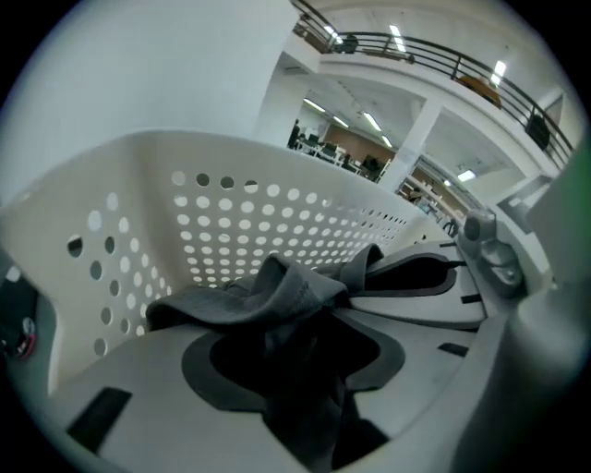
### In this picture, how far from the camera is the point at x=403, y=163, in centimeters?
158.7 centimeters

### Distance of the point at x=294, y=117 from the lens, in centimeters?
379.0 centimeters

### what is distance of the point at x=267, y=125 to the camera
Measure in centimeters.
349.6 centimeters

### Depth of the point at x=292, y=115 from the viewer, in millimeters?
3704 millimeters

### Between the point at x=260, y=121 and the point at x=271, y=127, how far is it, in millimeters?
417 millimeters

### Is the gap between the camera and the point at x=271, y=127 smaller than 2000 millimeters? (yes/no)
no

